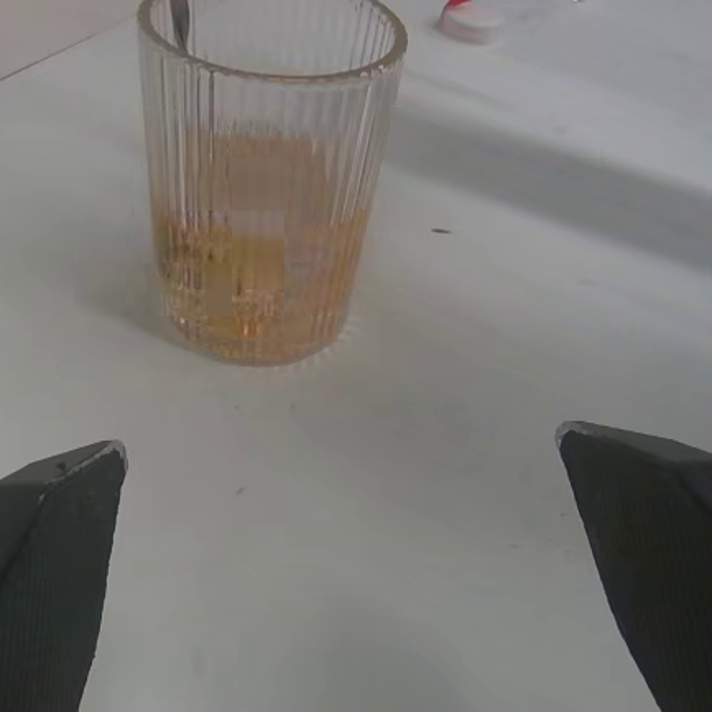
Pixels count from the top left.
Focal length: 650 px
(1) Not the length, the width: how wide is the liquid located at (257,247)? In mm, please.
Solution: 61 mm
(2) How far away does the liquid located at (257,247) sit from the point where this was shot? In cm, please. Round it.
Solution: 18 cm
